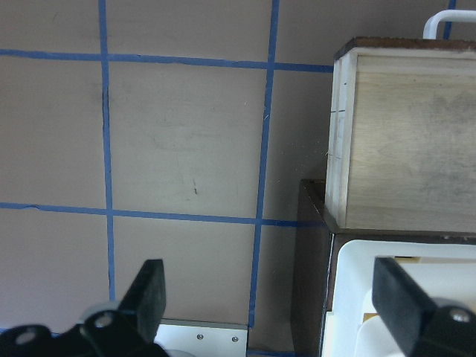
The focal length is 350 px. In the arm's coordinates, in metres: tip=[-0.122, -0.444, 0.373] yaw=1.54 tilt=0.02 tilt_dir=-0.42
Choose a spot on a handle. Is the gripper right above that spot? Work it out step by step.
Handle: pixel (448, 15)
Spot straight below the gripper: (259, 147)
Offset right in the picture ≈ 0.186 m
Offset up in the picture ≈ 0.148 m
Picture right, in the arm's axes = (cos(yaw), sin(yaw)) = (cos(1.54), sin(1.54)) = (0.031, 1.000)
Picture up, in the arm's axes = (-sin(yaw), cos(yaw)) = (-1.000, 0.031)
Move = offset right · picture right + offset up · picture up = 0.186 · (0.031, 1.000) + 0.148 · (-1.000, 0.031) = (-0.142, 0.191) m
New position = tip + move = (-0.122, -0.444) + (-0.142, 0.191) = (-0.264, -0.253) m
Length of the move = √((-0.142)² + 0.191²) = 0.238 m
Lined up (within 0.02 m)? 0.238 ≥ 0.02, so no
